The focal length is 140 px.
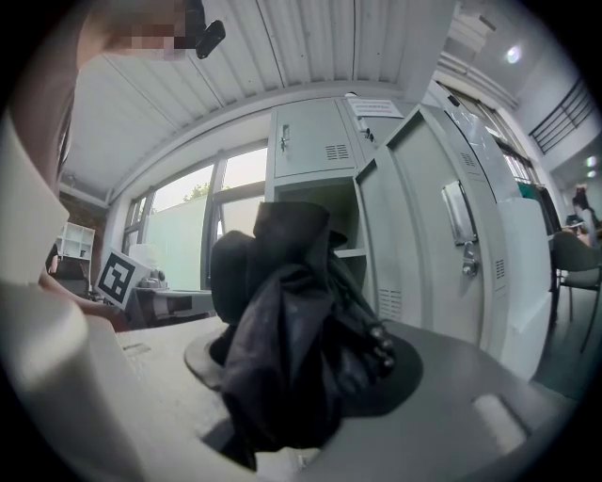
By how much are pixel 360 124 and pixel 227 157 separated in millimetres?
1702

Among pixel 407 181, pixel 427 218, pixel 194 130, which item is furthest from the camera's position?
pixel 194 130

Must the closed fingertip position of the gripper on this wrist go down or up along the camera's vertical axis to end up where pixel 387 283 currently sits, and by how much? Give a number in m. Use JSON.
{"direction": "down", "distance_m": 0.047}

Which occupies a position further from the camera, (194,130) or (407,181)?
(194,130)

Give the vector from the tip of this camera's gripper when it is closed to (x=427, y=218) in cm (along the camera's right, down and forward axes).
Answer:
(21.7, -8.8, 8.4)

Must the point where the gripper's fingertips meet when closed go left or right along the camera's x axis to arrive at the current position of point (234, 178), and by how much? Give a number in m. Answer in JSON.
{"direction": "left", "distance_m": 0.751}

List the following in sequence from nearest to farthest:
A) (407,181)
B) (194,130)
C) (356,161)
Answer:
(407,181) → (356,161) → (194,130)

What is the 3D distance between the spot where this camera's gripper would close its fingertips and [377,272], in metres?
0.29

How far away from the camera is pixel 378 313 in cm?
30.7

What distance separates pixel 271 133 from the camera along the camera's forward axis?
0.48 meters

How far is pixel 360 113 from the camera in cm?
43.4

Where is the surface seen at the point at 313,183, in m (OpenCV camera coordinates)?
(0.037, -0.174, 0.416)

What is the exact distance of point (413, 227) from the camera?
209 mm

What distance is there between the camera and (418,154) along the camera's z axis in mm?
191

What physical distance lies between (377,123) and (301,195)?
415 mm

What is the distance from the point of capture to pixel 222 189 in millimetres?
1433

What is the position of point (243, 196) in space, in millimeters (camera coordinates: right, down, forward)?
(-595, -445, 1353)

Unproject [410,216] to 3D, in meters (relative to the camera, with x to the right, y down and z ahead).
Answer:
(0.193, -0.042, 0.214)

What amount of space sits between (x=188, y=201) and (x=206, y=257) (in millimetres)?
887

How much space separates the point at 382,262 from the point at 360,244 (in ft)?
0.56

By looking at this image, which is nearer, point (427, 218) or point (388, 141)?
point (427, 218)

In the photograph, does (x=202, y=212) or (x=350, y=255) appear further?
(x=202, y=212)

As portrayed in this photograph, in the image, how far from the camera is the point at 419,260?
0.648ft

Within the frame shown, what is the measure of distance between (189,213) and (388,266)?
6.438ft

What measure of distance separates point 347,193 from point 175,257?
192.7cm

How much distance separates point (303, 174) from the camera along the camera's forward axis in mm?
416

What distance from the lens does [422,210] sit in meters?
0.20
